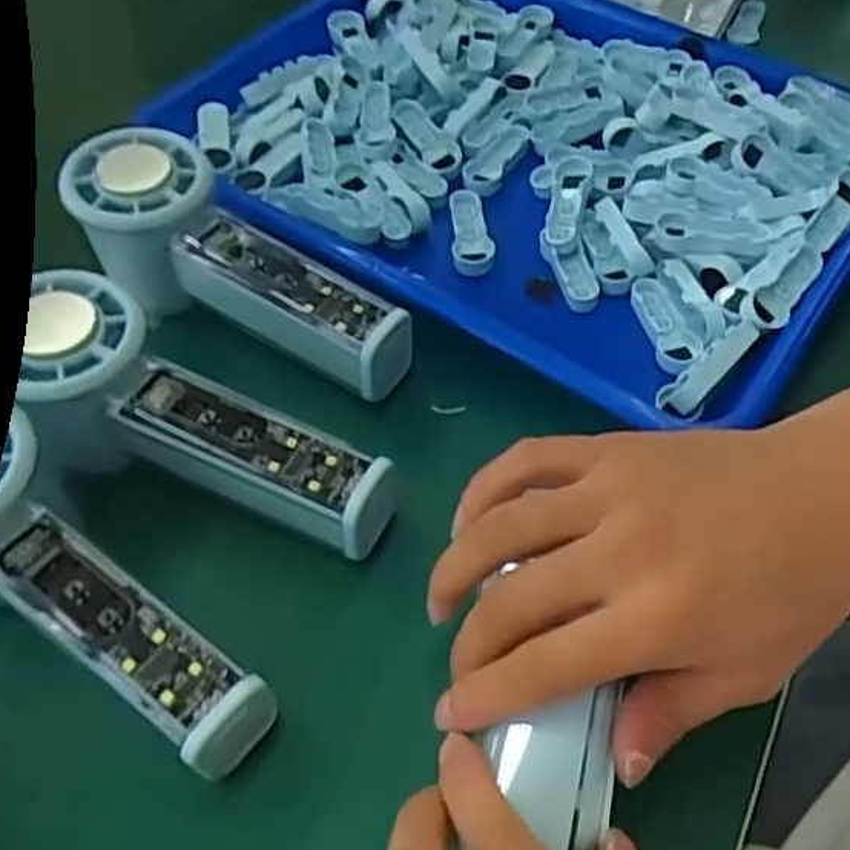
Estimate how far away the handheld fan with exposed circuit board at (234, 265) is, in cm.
35.6
